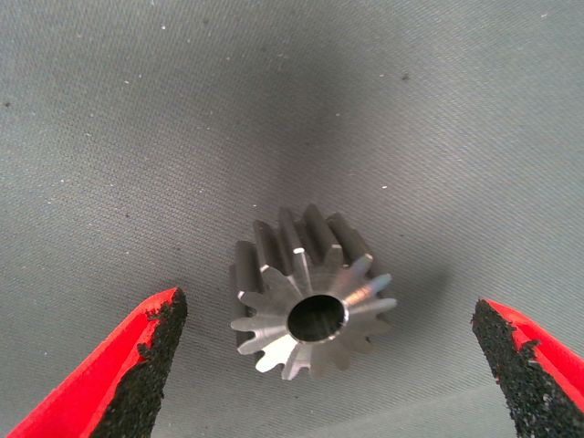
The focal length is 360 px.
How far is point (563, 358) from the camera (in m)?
0.069
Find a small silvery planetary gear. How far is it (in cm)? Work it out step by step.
Pixel: (308, 306)
Endpoints: (301, 219), (321, 374)
Apparent span = sqrt((321 - 301)^2 + (374 - 219)^2) = 156 px
Actual span: about 4.2 cm
Depth = focal length * actual span / apparent span = 360 * 4.2 / 156 = 9.7 cm
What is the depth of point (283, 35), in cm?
8.2
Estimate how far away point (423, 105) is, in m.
0.096
